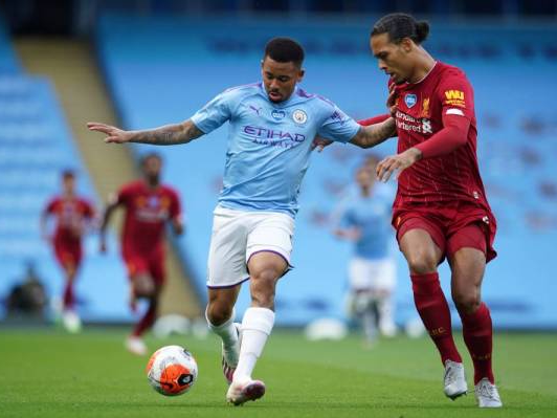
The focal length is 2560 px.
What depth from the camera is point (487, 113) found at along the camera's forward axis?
6458cm

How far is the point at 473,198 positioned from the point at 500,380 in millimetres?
5987

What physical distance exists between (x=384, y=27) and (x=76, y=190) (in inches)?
1521

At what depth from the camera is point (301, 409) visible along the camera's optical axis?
17.1 m

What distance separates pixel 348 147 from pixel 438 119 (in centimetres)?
4383

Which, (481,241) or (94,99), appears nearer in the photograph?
(481,241)

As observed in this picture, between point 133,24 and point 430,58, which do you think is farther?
point 133,24

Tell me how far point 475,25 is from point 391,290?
28.0 meters

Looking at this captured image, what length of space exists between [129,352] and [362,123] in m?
13.7

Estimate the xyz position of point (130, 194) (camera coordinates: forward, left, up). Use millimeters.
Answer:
(34649, 2009, 199)

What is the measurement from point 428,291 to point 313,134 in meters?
1.95

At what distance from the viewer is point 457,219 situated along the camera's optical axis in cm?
1799

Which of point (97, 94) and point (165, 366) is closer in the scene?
point (165, 366)

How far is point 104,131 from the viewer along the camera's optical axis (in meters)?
18.8

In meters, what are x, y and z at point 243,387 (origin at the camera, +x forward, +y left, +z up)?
(16.80, 0.23, -1.17)

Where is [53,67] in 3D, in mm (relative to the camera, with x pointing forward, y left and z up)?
(67229, 5910, 3719)

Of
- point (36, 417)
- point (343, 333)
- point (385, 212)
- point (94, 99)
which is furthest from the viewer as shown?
point (94, 99)

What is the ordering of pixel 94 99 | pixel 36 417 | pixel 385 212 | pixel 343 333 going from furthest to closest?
pixel 94 99 > pixel 343 333 > pixel 385 212 > pixel 36 417

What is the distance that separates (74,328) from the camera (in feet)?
155

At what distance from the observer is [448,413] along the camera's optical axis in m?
16.7

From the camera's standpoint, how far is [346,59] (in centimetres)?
6669

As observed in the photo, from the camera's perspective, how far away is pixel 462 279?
57.5ft

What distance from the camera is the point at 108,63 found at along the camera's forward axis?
63360mm
